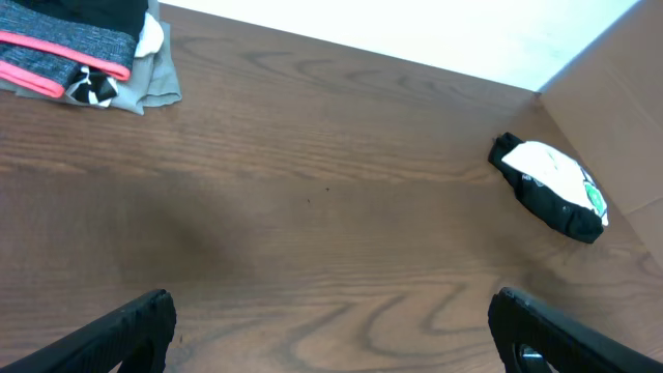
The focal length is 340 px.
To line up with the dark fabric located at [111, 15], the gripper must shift left.
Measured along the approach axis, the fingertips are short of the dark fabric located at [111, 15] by 13.0 inches.
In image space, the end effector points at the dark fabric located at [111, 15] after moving up.
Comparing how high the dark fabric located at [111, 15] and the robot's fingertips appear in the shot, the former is higher.
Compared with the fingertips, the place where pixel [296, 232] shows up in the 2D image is higher.
